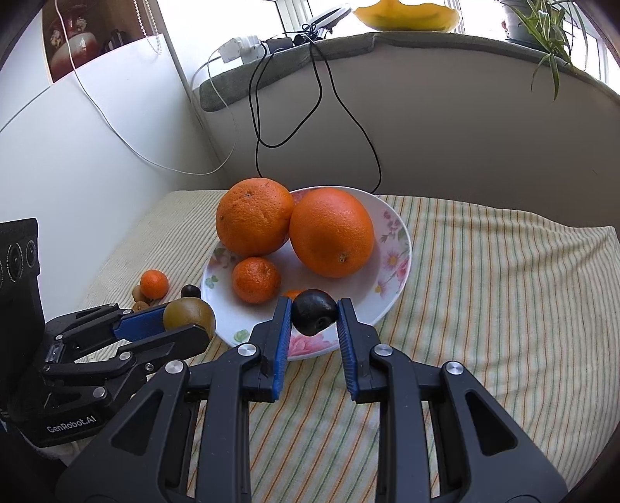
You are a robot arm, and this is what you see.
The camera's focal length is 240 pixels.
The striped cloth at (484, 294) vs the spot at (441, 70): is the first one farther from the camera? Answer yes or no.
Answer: no
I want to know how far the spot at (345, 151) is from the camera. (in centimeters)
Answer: roughly 44 cm
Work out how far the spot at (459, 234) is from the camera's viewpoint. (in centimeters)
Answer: roughly 20 cm
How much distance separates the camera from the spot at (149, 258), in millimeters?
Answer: roughly 309 mm
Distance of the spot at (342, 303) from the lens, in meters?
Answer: roughly 0.11 m
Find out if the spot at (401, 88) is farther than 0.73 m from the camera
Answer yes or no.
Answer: no
